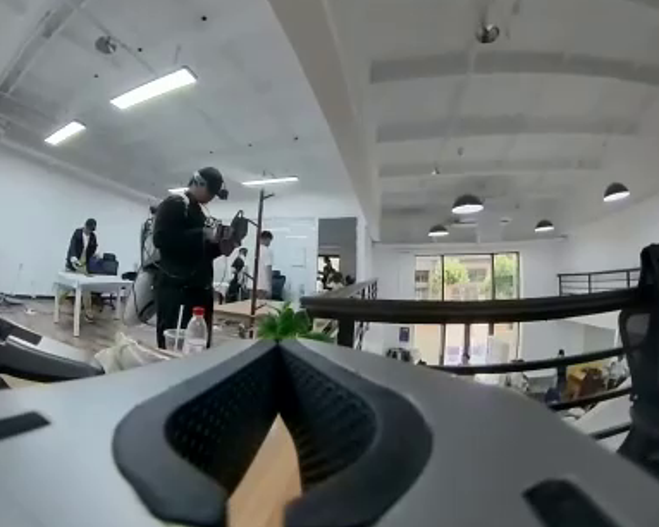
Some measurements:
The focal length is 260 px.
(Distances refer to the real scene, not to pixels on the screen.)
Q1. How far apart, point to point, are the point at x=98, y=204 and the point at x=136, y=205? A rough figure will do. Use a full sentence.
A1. A string stretched from the point at x=98, y=204 to the point at x=136, y=205 would measure 0.9m.

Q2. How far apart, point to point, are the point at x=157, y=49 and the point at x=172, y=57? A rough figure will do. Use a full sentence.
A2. A string stretched from the point at x=157, y=49 to the point at x=172, y=57 would measure 0.2m.

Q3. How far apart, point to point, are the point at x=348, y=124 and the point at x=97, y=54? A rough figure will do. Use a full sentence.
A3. A string stretched from the point at x=348, y=124 to the point at x=97, y=54 would measure 3.3m.

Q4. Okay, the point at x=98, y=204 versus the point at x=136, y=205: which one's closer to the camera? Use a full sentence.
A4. Comparing how far the point at x=98, y=204 and the point at x=136, y=205 are from the camera, the nearer is the point at x=98, y=204.

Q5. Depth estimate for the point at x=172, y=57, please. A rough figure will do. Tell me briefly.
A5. The point at x=172, y=57 is at a depth of 2.1m.

